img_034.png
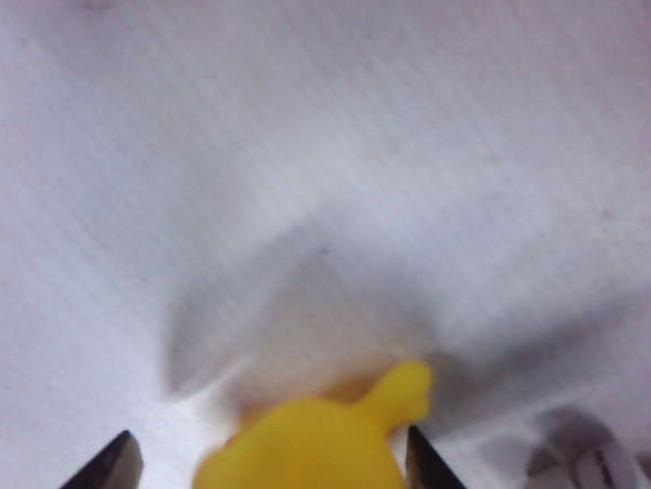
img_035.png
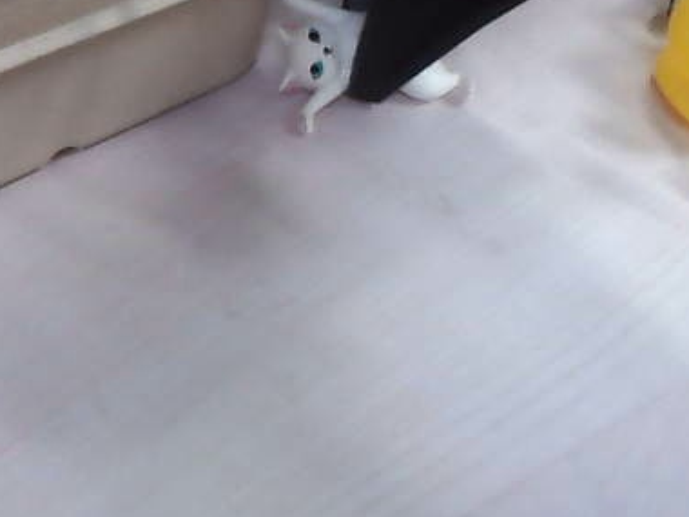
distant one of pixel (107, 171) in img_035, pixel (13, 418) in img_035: Pixel (107, 171) in img_035.
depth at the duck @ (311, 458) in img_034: 0.085 m.
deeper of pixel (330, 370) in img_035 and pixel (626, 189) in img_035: Pixel (626, 189) in img_035.
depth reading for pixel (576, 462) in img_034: 0.099 m.
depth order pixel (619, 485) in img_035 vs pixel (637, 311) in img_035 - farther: Pixel (637, 311) in img_035.
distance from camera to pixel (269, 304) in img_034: 0.096 m.
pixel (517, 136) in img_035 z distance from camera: 0.235 m.
